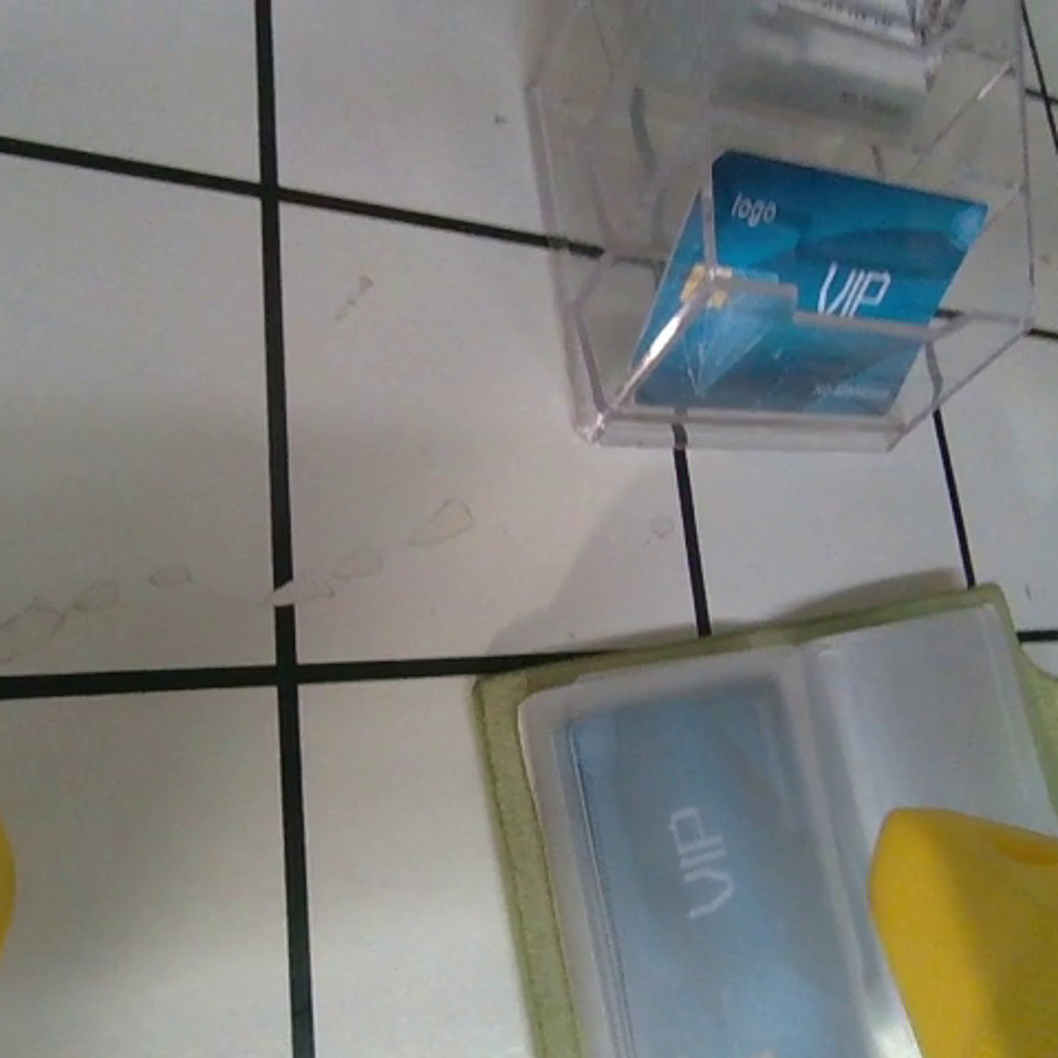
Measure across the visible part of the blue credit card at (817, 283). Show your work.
Real span ≈ 5.2 cm
Opposite edges: (790, 410), (840, 175)
Span in pixels = sqrt((840 - 790)^2 + (410 - 175)^2) = 240 px
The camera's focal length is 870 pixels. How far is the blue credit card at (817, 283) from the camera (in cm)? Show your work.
Distance = focal length * real span / span in pixels = 870 * 5.2 / 240 = 18.9 cm
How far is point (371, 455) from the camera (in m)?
0.178
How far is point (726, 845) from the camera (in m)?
0.178
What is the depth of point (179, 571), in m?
0.158
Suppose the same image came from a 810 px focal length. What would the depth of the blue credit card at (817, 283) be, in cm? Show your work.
Distance = focal length * real span / span in pixels = 810 * 5.2 / 240 = 17.6 cm
